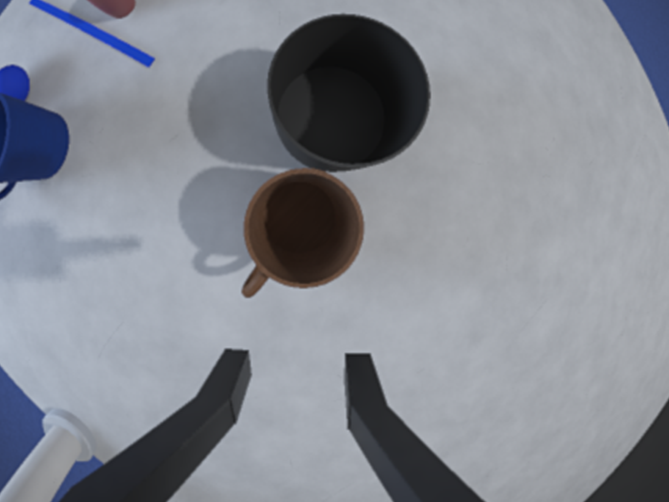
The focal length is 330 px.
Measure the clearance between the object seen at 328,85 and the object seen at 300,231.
Approx. 0.005 meters.
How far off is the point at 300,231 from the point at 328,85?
Approx. 0.145 meters.
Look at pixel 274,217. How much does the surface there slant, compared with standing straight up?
Approx. 90 degrees.
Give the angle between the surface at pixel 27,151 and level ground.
Approx. 88 degrees.
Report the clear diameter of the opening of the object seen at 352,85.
Approx. 0.108 meters.
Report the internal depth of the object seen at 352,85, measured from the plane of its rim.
Approx. 0.101 meters.
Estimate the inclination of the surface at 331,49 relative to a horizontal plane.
Approx. 89 degrees.
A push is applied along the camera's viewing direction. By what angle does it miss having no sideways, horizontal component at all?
Approx. 13 degrees.
